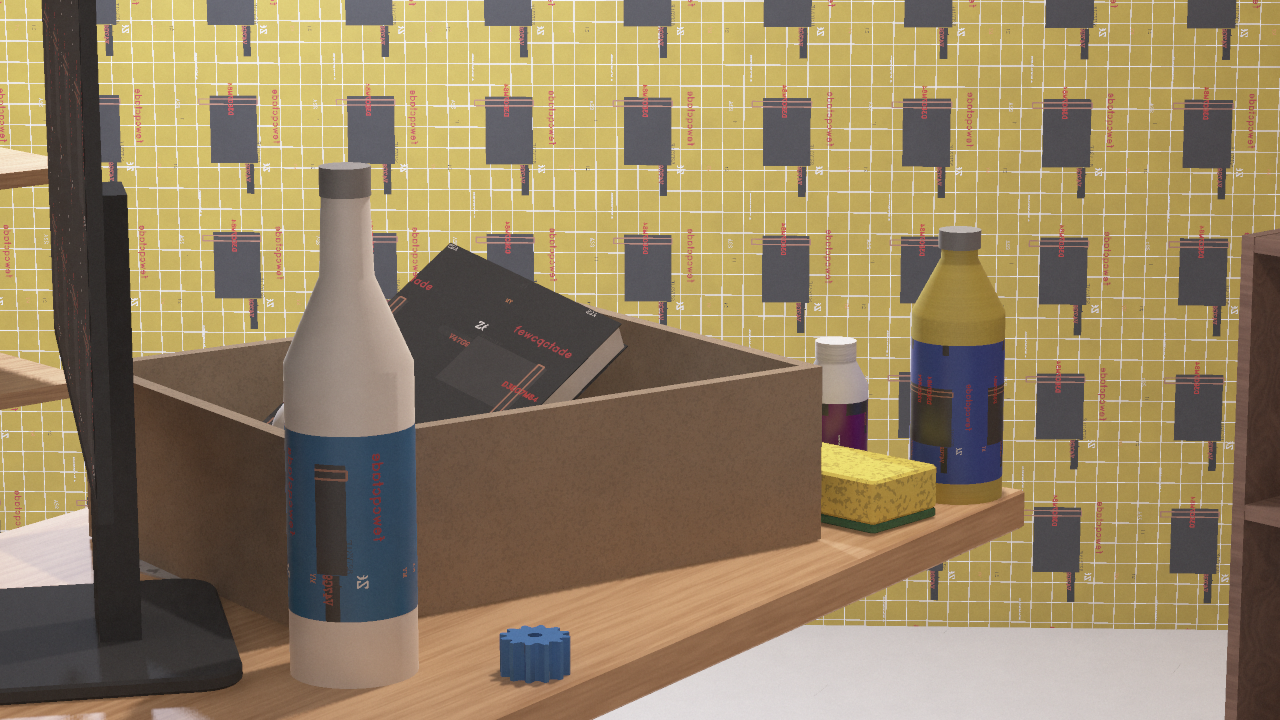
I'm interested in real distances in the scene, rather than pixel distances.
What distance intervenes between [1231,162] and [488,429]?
3.123 metres

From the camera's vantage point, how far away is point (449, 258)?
229.4 centimetres

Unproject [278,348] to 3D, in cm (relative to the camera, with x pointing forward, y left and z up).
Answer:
(229.8, 25.3, 0.8)

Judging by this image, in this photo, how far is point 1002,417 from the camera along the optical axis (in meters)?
2.345

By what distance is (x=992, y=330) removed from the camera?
7.601ft

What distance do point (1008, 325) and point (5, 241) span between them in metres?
1.564

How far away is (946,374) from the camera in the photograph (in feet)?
7.600

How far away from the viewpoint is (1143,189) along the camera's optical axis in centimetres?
501.6

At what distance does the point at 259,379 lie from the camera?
229.3 cm

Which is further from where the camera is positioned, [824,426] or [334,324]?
[824,426]

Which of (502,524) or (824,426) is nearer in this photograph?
(502,524)

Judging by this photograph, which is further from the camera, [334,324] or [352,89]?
[352,89]

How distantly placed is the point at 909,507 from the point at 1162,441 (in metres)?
2.888

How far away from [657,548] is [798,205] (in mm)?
2924

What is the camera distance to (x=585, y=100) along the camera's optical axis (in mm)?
5031

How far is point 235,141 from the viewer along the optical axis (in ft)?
16.634

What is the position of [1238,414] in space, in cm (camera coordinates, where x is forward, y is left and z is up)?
(349.5, -63.7, -5.8)

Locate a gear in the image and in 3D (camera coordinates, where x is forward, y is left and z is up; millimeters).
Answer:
(535, 654), at (1920, 61, -172)
